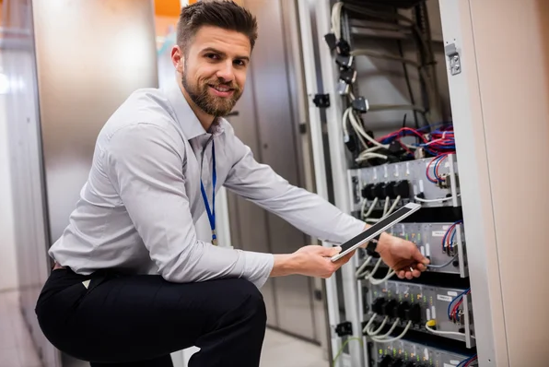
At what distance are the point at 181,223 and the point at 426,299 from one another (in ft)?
3.13

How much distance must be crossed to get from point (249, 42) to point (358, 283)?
3.49 feet

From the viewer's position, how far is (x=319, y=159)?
2004 mm

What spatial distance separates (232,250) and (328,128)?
3.28 feet

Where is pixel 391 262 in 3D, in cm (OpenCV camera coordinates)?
(37, 25, 148)

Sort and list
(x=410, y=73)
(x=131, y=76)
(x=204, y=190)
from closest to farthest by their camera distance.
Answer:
(x=204, y=190), (x=131, y=76), (x=410, y=73)

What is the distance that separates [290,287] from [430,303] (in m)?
0.73

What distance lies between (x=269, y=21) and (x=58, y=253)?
143 cm

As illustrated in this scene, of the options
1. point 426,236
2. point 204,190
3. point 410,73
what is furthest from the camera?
point 410,73

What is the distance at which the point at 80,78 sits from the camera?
5.97 ft

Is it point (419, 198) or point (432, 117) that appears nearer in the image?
point (419, 198)

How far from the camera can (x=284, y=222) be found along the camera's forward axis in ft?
7.08

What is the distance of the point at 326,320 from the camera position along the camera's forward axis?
79.3 inches

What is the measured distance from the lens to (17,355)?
6.12 ft

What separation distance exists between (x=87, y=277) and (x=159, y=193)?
13.5 inches

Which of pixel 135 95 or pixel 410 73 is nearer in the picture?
pixel 135 95

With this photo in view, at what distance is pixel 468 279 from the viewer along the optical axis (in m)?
1.59

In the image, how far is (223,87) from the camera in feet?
4.20

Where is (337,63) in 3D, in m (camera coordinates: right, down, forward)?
(0.26, -0.49, 1.94)

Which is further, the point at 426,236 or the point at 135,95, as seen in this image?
the point at 426,236

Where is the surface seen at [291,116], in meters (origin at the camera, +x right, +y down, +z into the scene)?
(0.08, -0.30, 2.13)

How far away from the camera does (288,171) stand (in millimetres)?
2139

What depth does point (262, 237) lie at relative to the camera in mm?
2180
